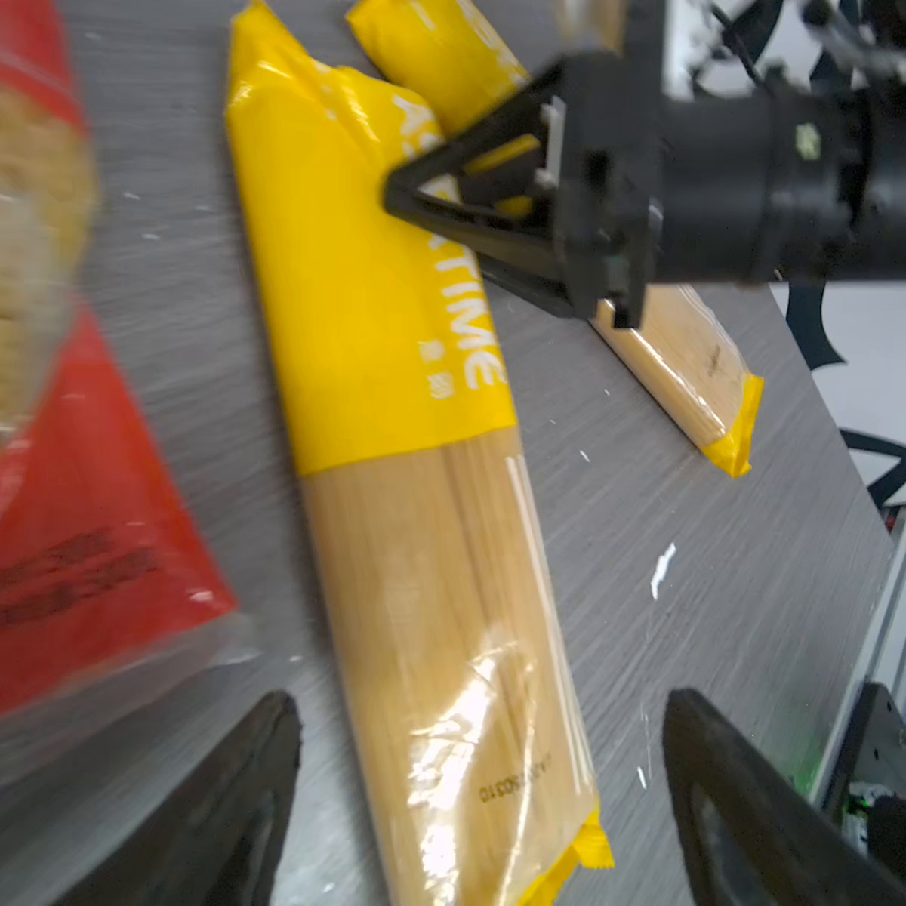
### Please give the horizontal and the vertical move that line up the jaws with the yellow spaghetti pack at (431, 42).
1.9 centimetres left / 13.4 centimetres up

### At what distance from the camera does the yellow spaghetti pack at (431, 42) appear?
23.1 centimetres

